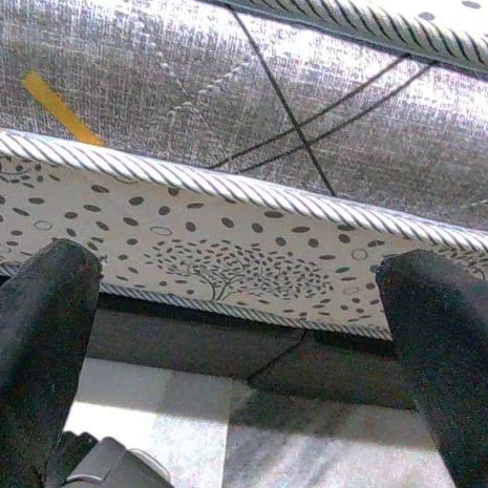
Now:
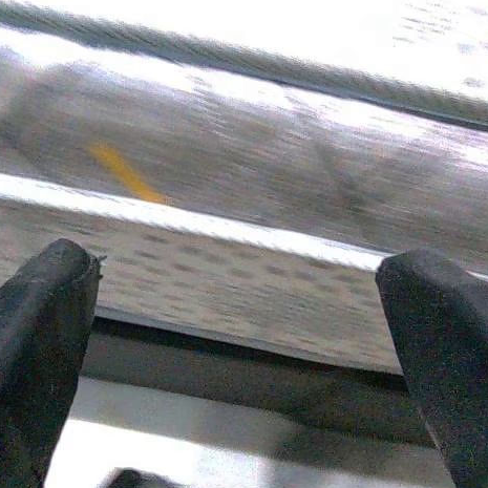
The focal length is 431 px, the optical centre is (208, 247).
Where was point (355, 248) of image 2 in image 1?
[309, 193]
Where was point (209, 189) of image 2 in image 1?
[151, 128]
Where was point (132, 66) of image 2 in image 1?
out of view
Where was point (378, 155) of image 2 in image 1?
[329, 89]
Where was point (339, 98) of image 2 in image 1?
[292, 26]
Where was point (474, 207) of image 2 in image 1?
[426, 146]
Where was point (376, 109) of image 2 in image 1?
[326, 37]
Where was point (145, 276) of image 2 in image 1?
[89, 232]
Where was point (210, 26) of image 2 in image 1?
out of view
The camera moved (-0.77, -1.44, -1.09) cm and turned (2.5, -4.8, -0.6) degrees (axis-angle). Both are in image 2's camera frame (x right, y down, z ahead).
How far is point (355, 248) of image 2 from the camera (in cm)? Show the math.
In image 1: (309, 193)
Lens distortion: small
Corrected for the turn = (309, 193) rotated by (-2.5, 4.8, 0.6) degrees = (348, 212)
Parallax in y = 212 − 248 = -36 px
Pixels from centre = 212 − 247 = -35 px
Depth = (focal length × move down − pixels from centre × move ahead) / parallax = (431 × (-1.44) − (-35) × (-1.09)) / (-36) = (-620.64 − 38.15) / (-36) = -658.79 / (-36) = 18.3 cm
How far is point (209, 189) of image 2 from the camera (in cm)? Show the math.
In image 1: (151, 128)
Lens distortion: small
Corrected for the turn = (151, 128) rotated by (-2.5, 4.8, 0.6) degrees = (189, 148)
Parallax in y = 148 − 189 = -41 px
Pixels from centre = 148 − 247 = -99 px
Depth = (focal length × move down − pixels from centre × move ahead) / parallax = (431 × (-1.44) − (-99) × (-1.09)) / (-41) = (-620.64 − 107.91) / (-41) = -728.55 / (-41) = 17.8 cm
